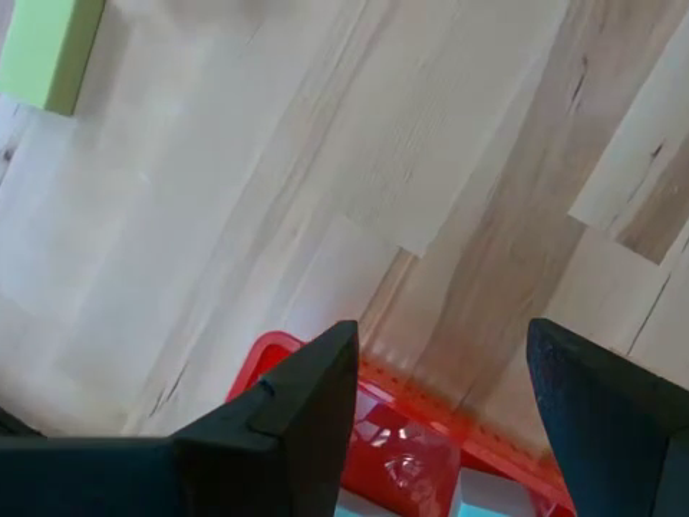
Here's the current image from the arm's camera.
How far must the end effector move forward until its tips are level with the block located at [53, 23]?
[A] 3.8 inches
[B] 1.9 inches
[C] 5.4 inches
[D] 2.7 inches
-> C
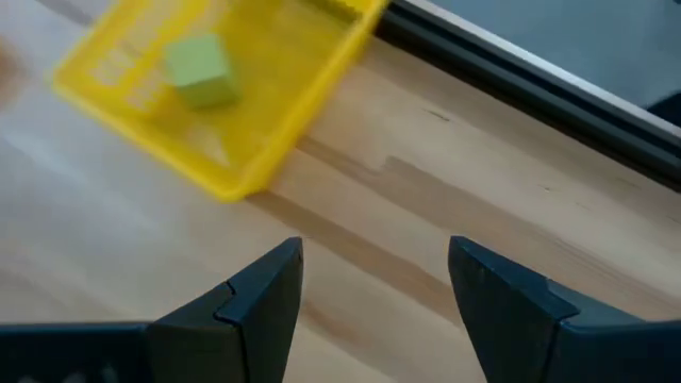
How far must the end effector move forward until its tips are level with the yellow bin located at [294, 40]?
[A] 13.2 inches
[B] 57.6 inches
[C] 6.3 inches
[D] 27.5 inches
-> C
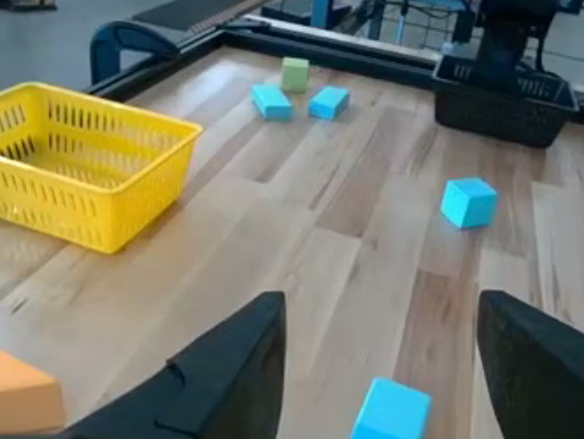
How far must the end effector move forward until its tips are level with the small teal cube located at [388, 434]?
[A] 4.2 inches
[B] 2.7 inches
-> A
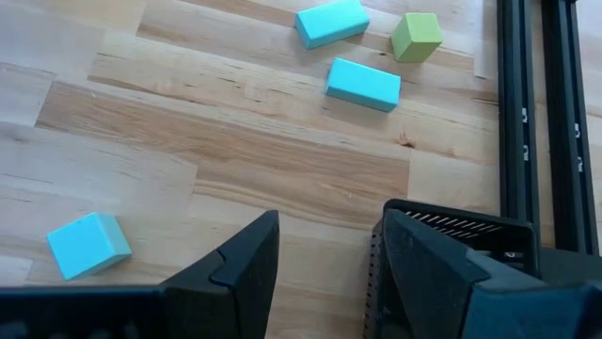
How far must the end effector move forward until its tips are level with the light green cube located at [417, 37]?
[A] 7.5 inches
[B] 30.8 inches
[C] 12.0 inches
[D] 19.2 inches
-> A
